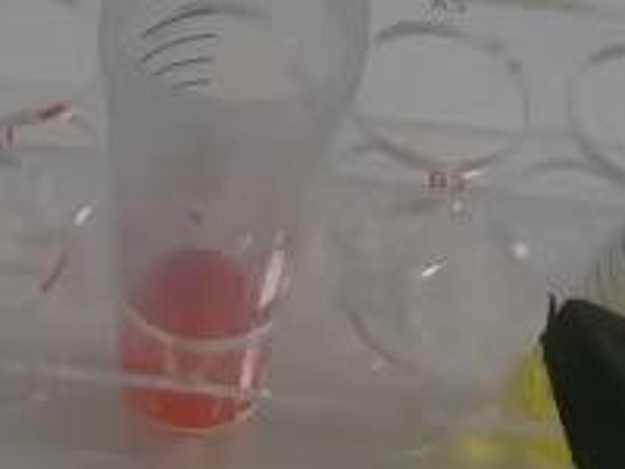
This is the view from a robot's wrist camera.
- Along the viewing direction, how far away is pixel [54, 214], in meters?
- Approximately 0.236m.
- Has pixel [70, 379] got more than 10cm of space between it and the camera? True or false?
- True.
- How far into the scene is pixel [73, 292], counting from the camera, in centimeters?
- Approximately 22.6cm.
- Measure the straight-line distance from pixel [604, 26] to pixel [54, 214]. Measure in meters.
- Approximately 0.156m.
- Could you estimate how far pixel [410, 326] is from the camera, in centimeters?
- Approximately 23.2cm.
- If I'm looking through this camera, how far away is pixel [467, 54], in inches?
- Approximately 11.2in.
